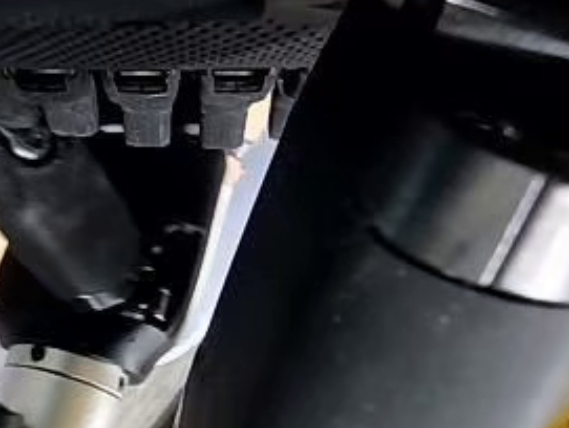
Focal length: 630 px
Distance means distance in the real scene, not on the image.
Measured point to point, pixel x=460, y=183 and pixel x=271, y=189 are 1.9 centimetres apart.
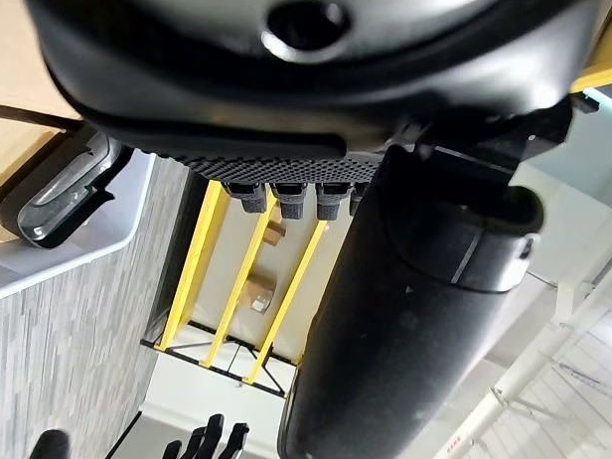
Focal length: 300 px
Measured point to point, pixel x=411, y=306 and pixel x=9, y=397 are 163.8 centimetres apart.
